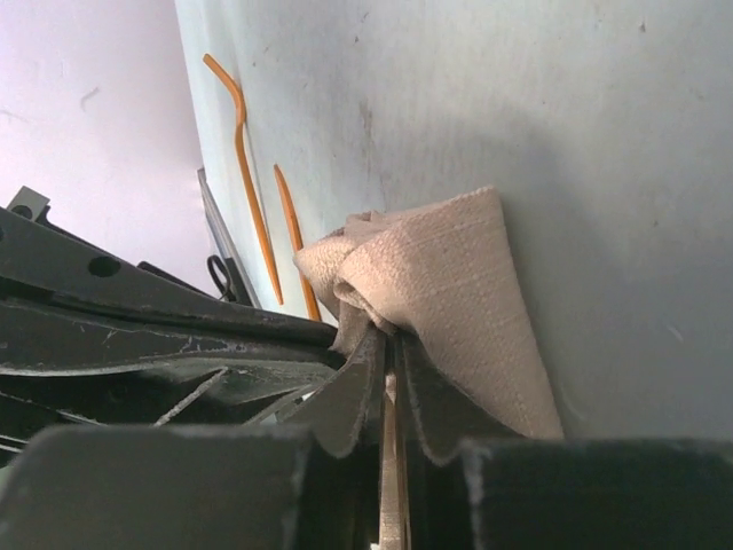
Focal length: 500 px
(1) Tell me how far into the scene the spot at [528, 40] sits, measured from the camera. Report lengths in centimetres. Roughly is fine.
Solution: 9 centimetres
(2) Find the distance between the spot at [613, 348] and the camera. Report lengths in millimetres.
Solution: 88 millimetres
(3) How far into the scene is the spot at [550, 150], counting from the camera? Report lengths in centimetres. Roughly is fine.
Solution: 9 centimetres
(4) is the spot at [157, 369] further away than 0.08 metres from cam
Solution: Yes
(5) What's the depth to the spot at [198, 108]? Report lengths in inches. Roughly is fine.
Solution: 22 inches
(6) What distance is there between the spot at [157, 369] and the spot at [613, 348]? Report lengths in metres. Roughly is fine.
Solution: 0.13 metres
